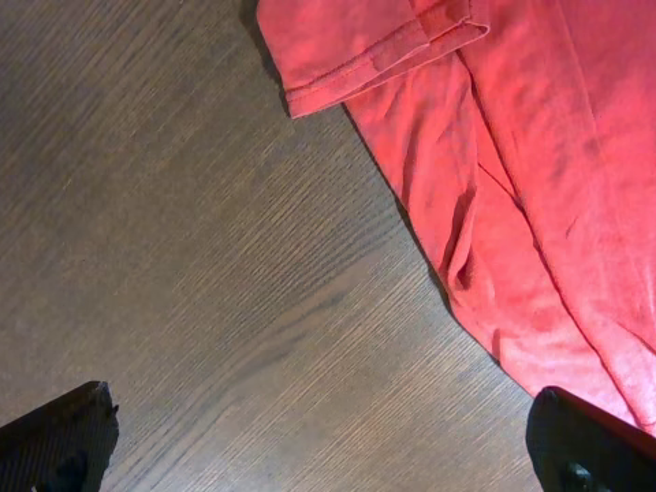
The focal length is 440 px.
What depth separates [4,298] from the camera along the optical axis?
271 mm

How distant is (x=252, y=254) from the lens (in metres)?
0.275

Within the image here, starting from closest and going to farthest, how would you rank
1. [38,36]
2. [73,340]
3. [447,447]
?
[38,36] → [73,340] → [447,447]

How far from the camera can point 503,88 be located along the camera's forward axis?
0.844 ft

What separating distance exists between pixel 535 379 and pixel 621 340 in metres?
0.063

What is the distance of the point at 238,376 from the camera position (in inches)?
11.46

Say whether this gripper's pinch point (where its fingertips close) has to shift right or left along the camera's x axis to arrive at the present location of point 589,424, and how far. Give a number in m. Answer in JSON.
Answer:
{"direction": "right", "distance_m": 0.046}

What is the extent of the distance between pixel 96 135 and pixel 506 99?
240 mm

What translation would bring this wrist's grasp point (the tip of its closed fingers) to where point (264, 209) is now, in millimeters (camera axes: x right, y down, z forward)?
(-37, -57, 175)

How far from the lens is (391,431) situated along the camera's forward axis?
30.7 cm

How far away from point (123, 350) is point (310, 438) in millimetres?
138

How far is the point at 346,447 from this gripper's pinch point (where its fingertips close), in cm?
23.7

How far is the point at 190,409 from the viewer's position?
0.964ft

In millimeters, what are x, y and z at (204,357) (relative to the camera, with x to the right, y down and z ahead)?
(-80, 72, 287)

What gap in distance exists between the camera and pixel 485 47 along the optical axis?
251 mm

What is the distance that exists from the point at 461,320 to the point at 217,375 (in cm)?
16.3

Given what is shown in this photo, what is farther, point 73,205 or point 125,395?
point 125,395

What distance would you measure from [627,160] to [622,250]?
5.6cm

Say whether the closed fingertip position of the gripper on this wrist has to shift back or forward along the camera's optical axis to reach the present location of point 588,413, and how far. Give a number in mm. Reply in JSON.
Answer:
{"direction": "back", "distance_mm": 17}

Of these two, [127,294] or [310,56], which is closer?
[310,56]

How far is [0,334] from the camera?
0.902ft

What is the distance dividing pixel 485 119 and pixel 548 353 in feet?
0.524

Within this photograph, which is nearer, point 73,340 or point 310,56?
point 310,56

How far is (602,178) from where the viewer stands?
0.271m

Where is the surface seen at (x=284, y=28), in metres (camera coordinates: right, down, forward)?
(-0.023, -0.118, 0.239)

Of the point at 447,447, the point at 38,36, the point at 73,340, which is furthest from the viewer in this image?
the point at 447,447

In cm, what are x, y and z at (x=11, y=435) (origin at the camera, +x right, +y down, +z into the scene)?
(-4.9, 2.9, 6.7)
